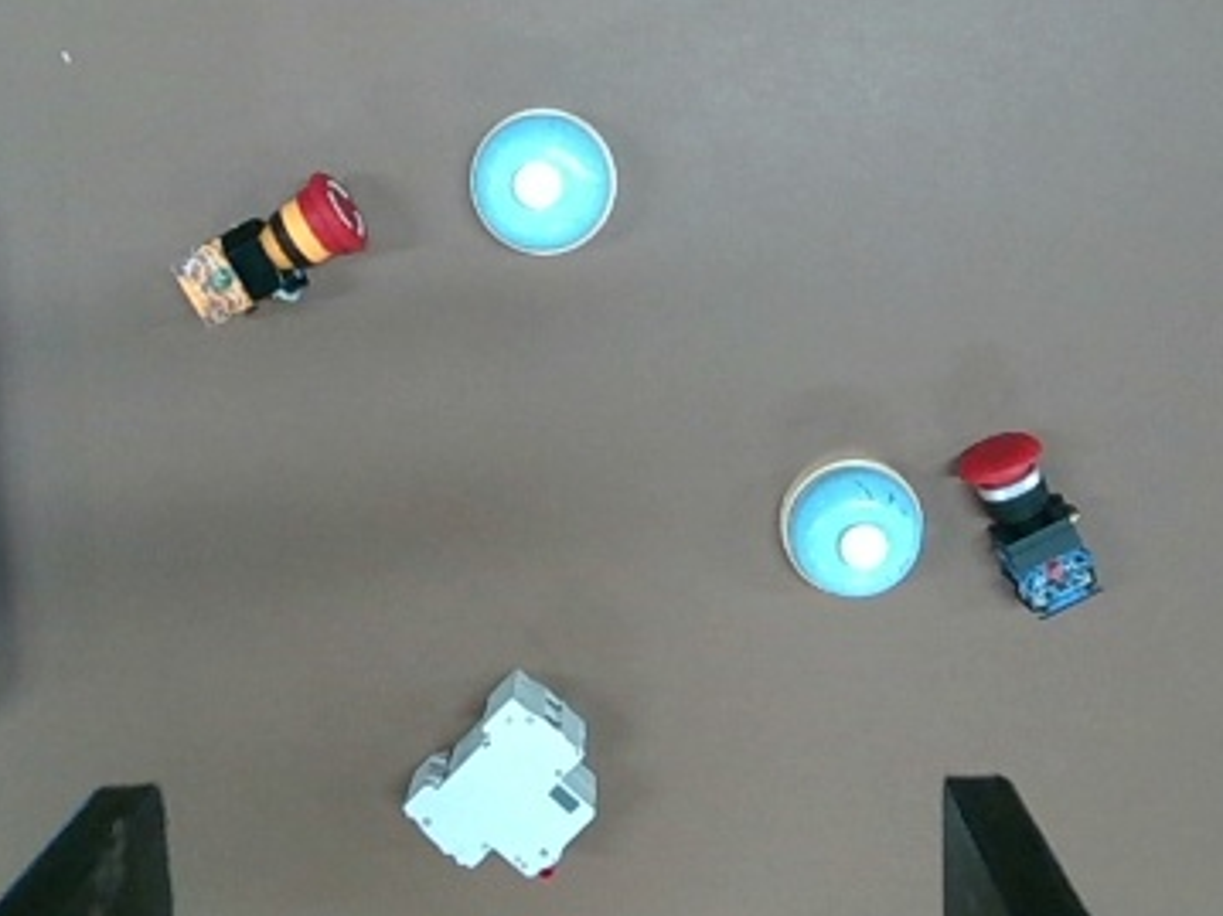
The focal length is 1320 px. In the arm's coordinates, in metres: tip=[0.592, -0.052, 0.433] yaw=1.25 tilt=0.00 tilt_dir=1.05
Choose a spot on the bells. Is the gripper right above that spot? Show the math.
Bells: at (539, 182)
Spot straight below the gripper: (605, 345)
Error right in the image ≈ -0.026 m
Error up in the image ≈ 0.074 m
Image right, in the arm's axes = (cos(yaw), sin(yaw)) = (cos(1.25), sin(1.25)) = (0.315, 0.949)
Image up, in the arm's axes = (-sin(yaw), cos(yaw)) = (-0.949, 0.315)
Move = error right × image right + error up × image up = -0.026 × (0.315, 0.949) + 0.074 × (-0.949, 0.315) = (-0.078, -0.001) m
Target = tip + move = (0.592, -0.052) + (-0.078, -0.001) = (0.514, -0.053) m
Distance to move = √((-0.078)² + (-0.001)²) = 0.078 m
Lined up (within 0.02 m)? 0.078 ≥ 0.02, so no
